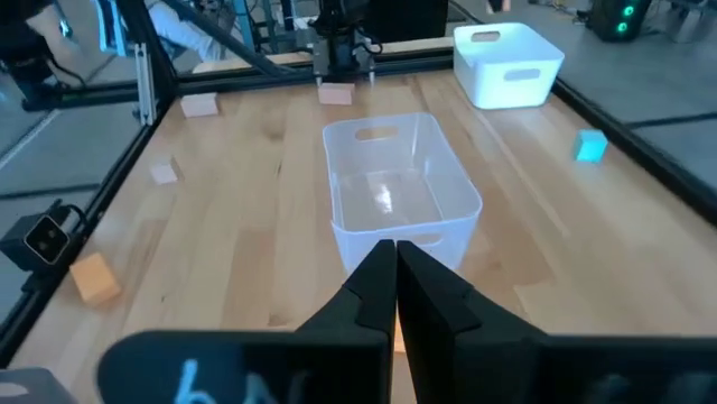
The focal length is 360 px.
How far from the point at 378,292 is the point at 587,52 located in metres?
3.687

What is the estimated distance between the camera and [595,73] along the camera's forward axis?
8.765 ft

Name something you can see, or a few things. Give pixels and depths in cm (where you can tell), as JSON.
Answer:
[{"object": "white tub", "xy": [509, 65], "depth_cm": 56.8}, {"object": "teal block", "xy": [592, 145], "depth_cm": 48.4}, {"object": "clear tub", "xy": [400, 180]}, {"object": "orange block", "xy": [94, 277], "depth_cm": 37.1}]

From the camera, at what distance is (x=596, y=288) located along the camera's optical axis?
347 mm

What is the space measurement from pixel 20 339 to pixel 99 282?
0.261 feet

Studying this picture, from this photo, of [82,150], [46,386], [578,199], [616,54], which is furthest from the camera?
[616,54]

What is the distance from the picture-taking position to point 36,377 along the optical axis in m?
0.231

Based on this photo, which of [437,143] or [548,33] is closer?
[437,143]

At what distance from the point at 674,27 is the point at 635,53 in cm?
53.5

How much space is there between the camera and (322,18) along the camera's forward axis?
68.8cm

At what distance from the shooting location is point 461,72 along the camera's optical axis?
67.5 centimetres

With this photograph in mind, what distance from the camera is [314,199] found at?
1.541 feet

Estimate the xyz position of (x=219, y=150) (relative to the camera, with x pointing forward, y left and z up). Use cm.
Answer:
(56.9, 22.0, 7.7)

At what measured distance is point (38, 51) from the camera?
2.218 ft

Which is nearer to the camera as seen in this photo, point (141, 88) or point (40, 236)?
point (40, 236)

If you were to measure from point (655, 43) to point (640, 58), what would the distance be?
1.344ft

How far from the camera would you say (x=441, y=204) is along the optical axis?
443 millimetres

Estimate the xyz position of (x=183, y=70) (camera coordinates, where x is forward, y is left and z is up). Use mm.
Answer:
(798, 389, 287)
